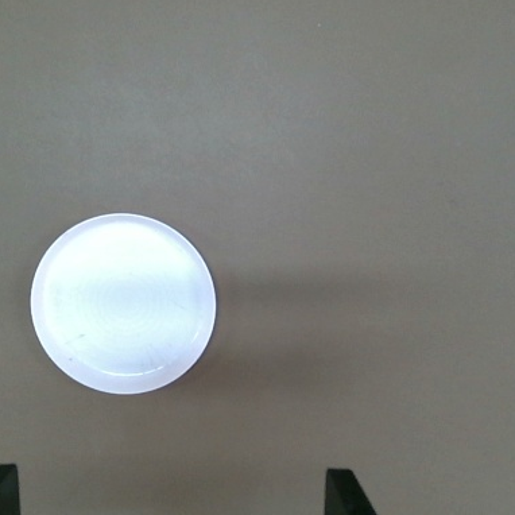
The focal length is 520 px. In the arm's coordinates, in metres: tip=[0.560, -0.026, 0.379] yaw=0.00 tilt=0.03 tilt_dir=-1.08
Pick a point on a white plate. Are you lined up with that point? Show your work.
White plate: pixel (122, 291)
Spot straight below the gripper: (190, 294)
Gap right in the picture: about -0.071 m
Gap up in the picture: about 0.004 m
Picture right, in the arm's axes = (cos(yaw), sin(yaw)) = (cos(0.00), sin(0.00)) = (1.000, 0.000)
Picture up, in the arm's axes = (-sin(yaw), cos(yaw)) = (0.000, 1.000)
Move = gap right * picture right + gap up * picture up = -0.071 * (1.000, 0.000) + 0.004 * (0.000, 1.000) = (-0.071, 0.004) m
Goal = tip + move = (0.560, -0.026) + (-0.071, 0.004) = (0.489, -0.022) m
Length of the move = sqrt((-0.071)^2 + 0.004^2) = 0.071 m
Lined up (within 0.02 m)? 0.071 >= 0.02, so no
